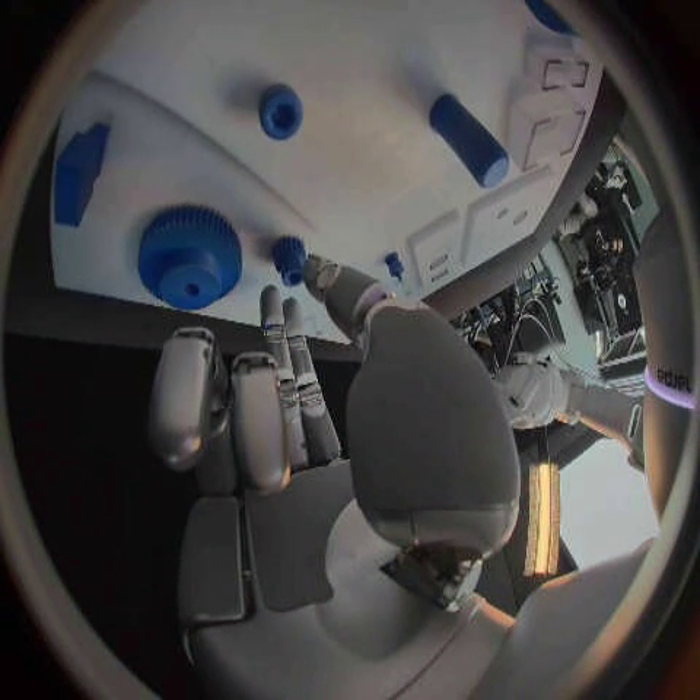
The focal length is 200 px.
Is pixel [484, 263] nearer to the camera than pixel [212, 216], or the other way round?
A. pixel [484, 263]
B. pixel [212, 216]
B
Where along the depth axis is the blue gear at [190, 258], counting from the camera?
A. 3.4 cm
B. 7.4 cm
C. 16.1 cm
B
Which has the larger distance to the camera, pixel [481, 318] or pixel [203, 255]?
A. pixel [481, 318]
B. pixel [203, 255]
A
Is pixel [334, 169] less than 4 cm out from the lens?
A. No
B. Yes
A
